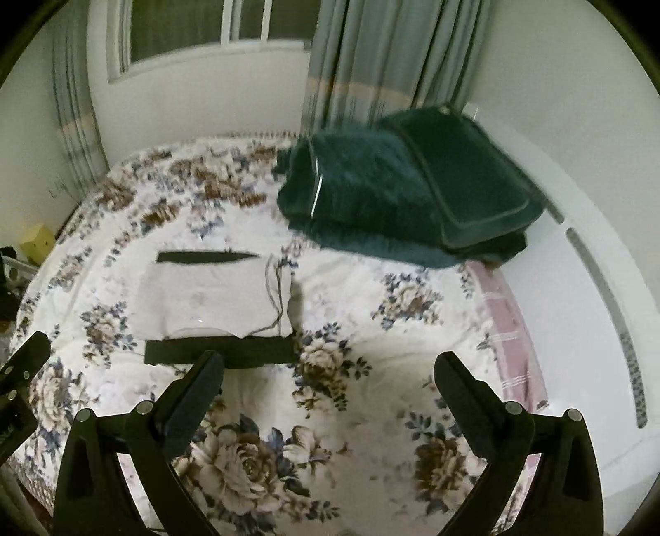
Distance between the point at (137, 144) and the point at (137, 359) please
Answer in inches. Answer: Approx. 61.8 inches
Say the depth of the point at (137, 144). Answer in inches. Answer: Approx. 45.9 inches
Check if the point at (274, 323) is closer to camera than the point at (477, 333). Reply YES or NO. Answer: YES
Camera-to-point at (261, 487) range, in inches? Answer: Approx. 14.0 inches
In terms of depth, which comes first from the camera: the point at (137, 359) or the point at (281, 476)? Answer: The point at (281, 476)
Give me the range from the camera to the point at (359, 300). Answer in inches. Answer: Approx. 25.6 inches
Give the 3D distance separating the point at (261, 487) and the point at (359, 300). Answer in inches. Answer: Approx. 19.8 inches
